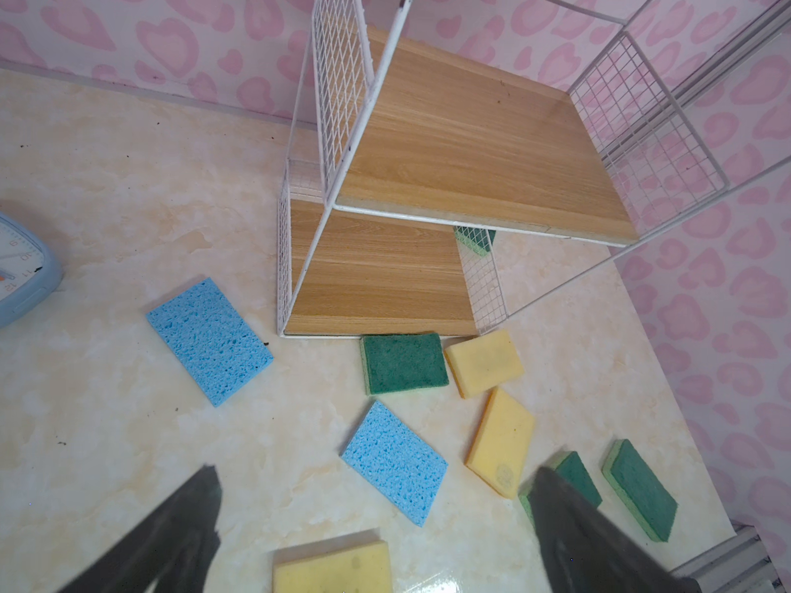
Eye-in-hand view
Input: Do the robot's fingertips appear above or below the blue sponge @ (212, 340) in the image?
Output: below
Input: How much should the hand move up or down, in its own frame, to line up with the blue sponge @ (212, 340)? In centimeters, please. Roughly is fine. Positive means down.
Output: 12
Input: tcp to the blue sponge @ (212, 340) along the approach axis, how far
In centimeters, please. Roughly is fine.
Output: 24
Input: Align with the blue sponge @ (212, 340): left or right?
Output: left
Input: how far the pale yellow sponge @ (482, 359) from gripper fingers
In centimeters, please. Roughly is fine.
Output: 42
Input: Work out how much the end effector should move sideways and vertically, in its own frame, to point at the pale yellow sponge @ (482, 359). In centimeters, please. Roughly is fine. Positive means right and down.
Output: (16, 21)
